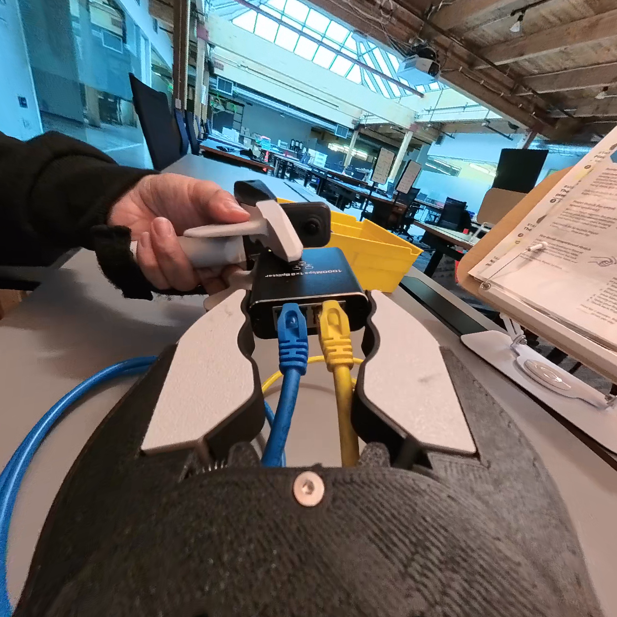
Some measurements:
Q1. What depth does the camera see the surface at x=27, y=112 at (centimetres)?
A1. 357.7 cm

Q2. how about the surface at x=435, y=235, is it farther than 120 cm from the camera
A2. yes

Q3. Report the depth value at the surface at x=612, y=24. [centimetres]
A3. 315.0 cm

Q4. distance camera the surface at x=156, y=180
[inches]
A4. 7.6 in

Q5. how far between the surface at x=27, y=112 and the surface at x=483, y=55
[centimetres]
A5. 729.1 cm

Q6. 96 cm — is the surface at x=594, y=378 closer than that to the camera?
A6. no

